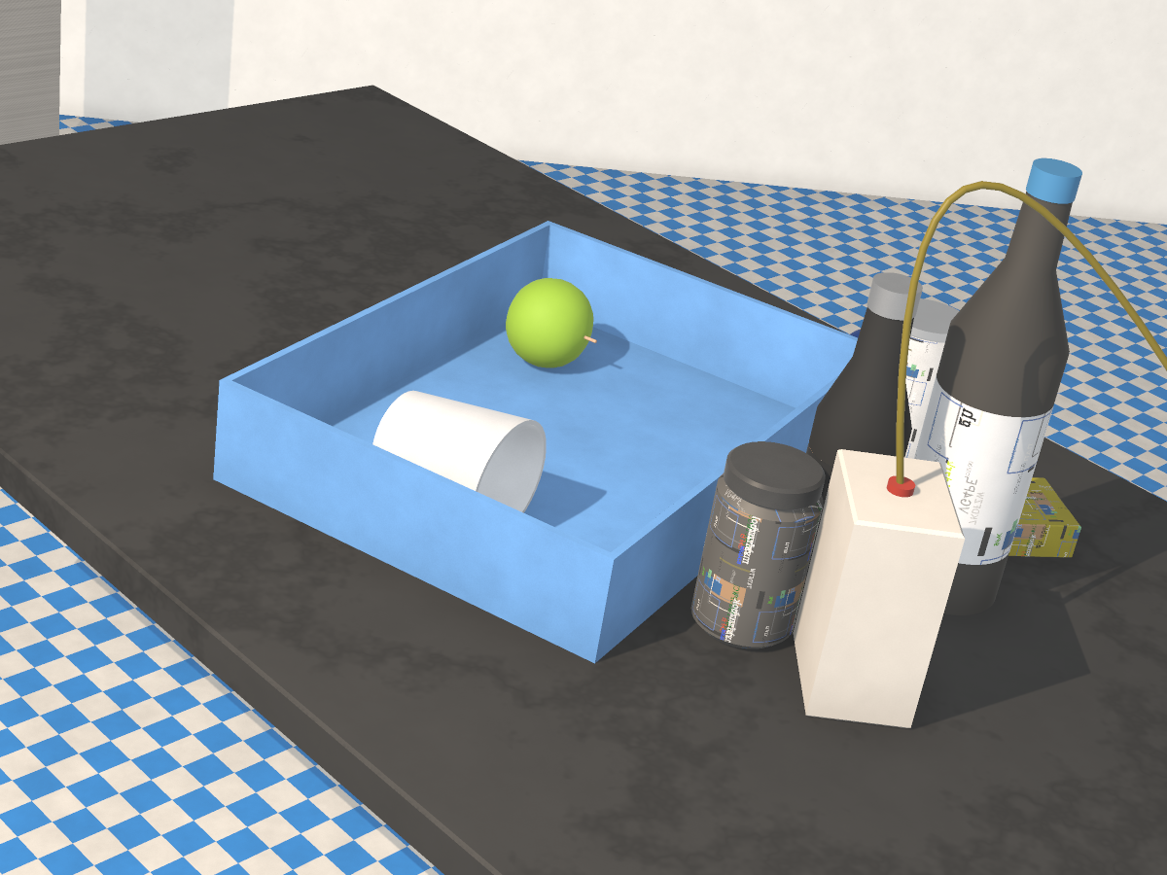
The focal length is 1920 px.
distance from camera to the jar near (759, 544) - 1151 mm.
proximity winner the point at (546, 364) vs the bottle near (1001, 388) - The bottle near (1001, 388).
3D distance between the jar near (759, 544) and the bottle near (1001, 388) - 182 mm.
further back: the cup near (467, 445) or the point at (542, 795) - The cup near (467, 445).
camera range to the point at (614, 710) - 1119 mm.
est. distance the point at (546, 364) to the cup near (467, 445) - 263 mm.
